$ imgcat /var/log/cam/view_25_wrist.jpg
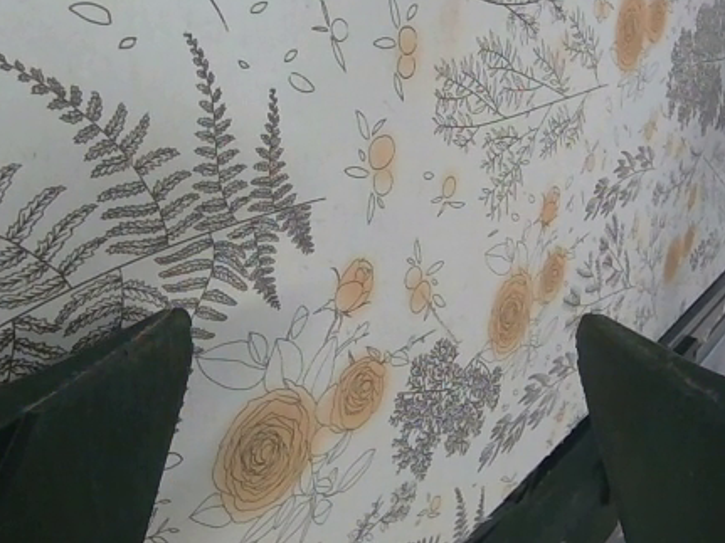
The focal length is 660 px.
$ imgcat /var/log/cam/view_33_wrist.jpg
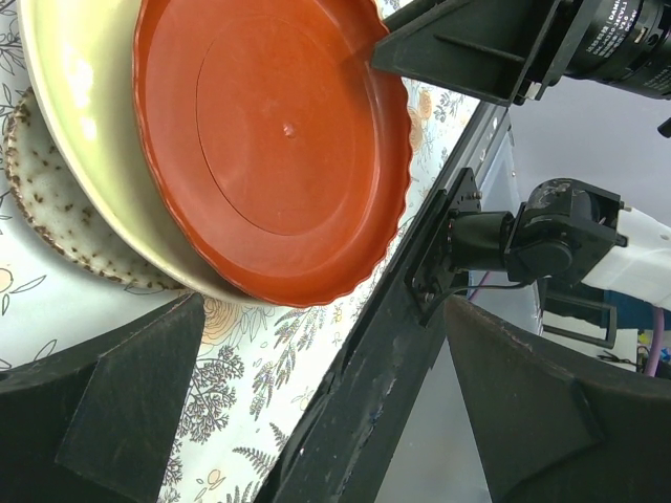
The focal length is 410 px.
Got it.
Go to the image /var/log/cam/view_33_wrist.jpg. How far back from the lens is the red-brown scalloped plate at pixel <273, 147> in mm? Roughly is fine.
199 mm
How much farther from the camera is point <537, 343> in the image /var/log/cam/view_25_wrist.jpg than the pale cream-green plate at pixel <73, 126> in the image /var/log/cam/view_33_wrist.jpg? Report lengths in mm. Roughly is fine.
203 mm
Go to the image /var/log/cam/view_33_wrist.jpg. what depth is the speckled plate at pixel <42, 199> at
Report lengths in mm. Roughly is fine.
139 mm
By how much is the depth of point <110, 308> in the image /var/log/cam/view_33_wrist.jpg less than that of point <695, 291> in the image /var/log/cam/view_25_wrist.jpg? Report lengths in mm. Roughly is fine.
414 mm
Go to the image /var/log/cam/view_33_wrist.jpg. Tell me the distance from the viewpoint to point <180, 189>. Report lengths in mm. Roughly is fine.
161 mm
